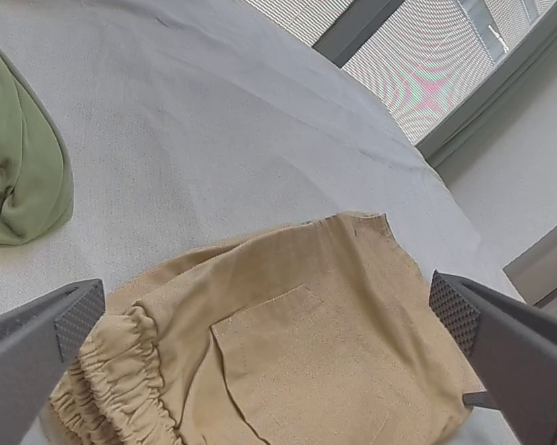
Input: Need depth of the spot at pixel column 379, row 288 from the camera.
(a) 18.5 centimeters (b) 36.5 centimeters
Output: b
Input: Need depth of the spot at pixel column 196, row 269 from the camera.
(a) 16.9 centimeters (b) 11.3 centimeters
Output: a
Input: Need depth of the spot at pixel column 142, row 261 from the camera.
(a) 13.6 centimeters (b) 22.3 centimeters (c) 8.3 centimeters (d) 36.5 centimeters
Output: b
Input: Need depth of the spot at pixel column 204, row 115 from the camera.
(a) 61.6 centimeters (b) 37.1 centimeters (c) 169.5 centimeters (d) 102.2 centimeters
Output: b
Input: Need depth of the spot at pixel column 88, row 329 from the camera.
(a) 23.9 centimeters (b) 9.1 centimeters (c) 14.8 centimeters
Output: b
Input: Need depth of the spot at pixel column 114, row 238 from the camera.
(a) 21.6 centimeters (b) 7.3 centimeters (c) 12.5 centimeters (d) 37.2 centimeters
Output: a
